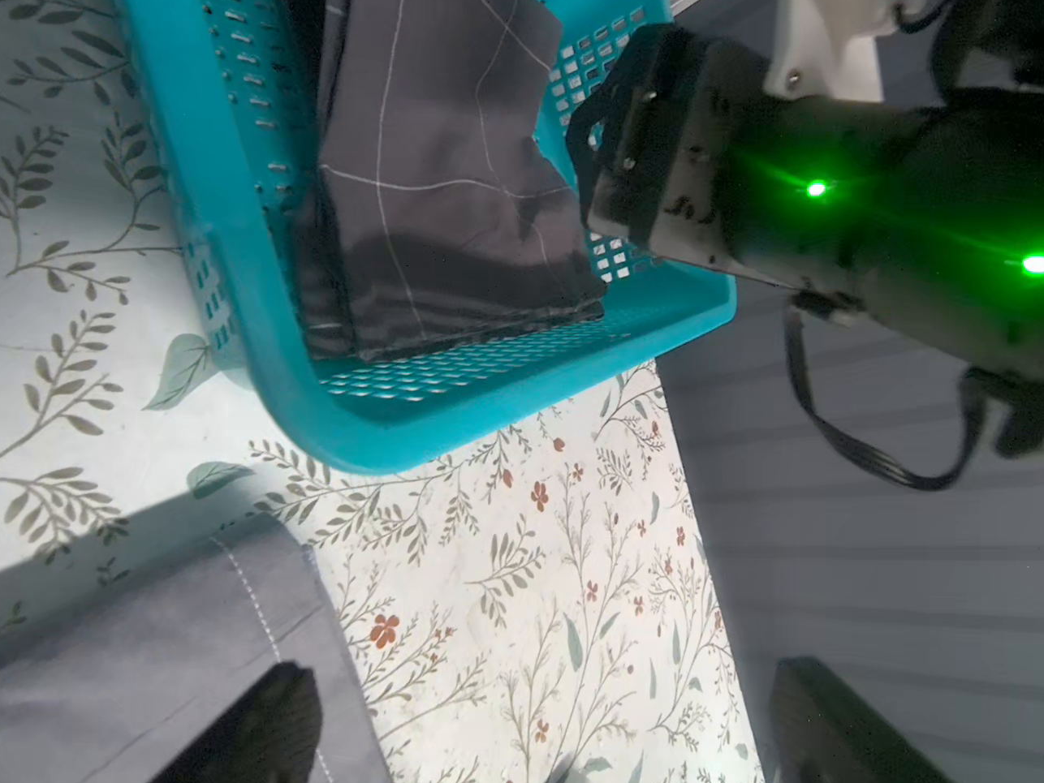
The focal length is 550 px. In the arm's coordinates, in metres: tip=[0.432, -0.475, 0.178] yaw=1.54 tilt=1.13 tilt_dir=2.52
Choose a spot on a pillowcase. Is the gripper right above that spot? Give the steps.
Pillowcase: at (435, 169)
Spot straight below the gripper: (223, 649)
Gap right in the picture ≈ 0.055 m
Gap up in the picture ≈ 0.206 m
Picture right, in the arm's axes = (cos(yaw), sin(yaw)) = (cos(1.54), sin(1.54)) = (0.031, 1.000)
Picture up, in the arm's axes = (-sin(yaw), cos(yaw)) = (-1.000, 0.031)
Move = gap right × picture right + gap up × picture up = 0.055 × (0.031, 1.000) + 0.206 × (-1.000, 0.031) = (-0.204, 0.061) m
New position = tip + move = (0.432, -0.475) + (-0.204, 0.061) = (0.228, -0.414) m
Length of the move = √((-0.204)² + 0.061²) = 0.213 m
Lined up (within 0.02 m)? 0.213 ≥ 0.02, so no
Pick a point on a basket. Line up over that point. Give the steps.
Basket: at (266, 245)
Spot straight below the gripper: (223, 649)
Gap right in the picture ≈ -0.041 m (measured in the arm's xy plane; from this camera angle, the point appears right of the landing spot)
Gap up in the picture ≈ 0.085 m
Picture right, in the arm's axes = (cos(yaw), sin(yaw)) = (cos(1.54), sin(1.54)) = (0.031, 1.000)
Picture up, in the arm's axes = (-sin(yaw), cos(yaw)) = (-1.000, 0.031)
Move = gap right × picture right + gap up × picture up = -0.041 × (0.031, 1.000) + 0.085 × (-1.000, 0.031) = (-0.086, -0.038) m
New position = tip + move = (0.432, -0.475) + (-0.086, -0.038) = (0.346, -0.513) m
Length of the move = √((-0.086)² + (-0.038)²) = 0.094 m
Lined up before moving (within 0.02 m)? 0.094 ≥ 0.02, so no
